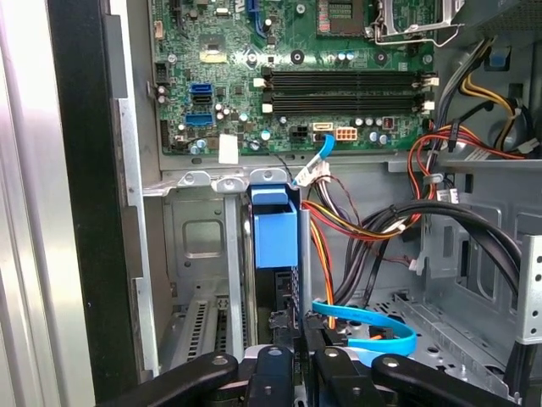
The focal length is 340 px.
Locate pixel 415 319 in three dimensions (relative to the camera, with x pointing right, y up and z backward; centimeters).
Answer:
(12.7, -9.8, -29.3)

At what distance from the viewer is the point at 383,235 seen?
26.6 centimetres

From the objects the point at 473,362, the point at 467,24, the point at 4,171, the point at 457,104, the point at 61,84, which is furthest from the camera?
the point at 457,104

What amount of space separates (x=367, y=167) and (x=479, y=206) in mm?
102

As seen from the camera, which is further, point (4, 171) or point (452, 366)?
point (4, 171)

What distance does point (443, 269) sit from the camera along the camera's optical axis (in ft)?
0.938

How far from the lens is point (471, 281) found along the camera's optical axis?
0.928ft

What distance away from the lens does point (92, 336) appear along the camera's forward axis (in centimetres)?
14.3

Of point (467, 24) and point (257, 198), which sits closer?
point (257, 198)

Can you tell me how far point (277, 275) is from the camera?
0.558ft

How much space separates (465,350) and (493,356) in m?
0.024

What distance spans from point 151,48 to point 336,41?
6.24 inches

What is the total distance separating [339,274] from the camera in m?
0.329

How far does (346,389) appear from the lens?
8.5 centimetres

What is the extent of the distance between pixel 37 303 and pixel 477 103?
462mm

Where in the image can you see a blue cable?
(401, 342)

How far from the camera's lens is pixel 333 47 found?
292mm

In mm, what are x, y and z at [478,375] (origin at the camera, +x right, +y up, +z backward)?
(136, -109, -216)

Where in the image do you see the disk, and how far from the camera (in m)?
(275,231), 0.163 m
